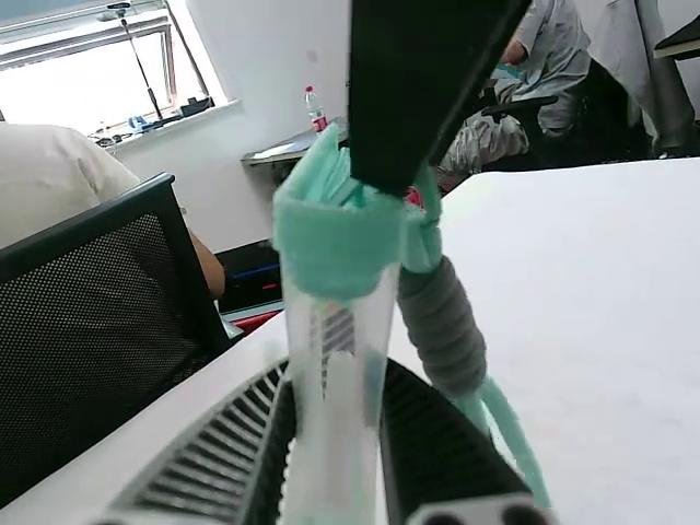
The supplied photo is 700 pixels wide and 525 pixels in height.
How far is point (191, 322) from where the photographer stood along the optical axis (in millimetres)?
721

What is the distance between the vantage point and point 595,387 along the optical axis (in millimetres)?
287

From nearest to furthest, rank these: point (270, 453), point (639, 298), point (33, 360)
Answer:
point (270, 453) < point (639, 298) < point (33, 360)

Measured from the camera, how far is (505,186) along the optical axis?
62.7 cm

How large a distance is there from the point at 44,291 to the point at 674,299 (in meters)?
0.642

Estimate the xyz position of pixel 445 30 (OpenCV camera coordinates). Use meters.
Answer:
(0.013, -0.032, 0.067)

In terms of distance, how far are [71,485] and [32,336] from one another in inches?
10.79

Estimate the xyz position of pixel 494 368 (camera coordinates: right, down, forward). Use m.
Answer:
(0.096, 0.070, 0.332)

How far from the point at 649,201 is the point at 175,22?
8.888ft

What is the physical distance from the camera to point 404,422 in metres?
0.097

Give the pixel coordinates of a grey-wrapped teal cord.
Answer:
[444, 324]

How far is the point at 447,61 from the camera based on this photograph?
6.9 cm

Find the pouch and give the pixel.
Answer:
(334, 251)

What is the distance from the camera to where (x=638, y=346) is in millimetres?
304

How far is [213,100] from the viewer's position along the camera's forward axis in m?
2.675

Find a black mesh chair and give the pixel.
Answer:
(100, 328)

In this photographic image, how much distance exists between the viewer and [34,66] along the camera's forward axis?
2.353 meters

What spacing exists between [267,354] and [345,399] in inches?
14.75

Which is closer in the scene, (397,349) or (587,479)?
(587,479)

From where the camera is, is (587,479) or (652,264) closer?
(587,479)
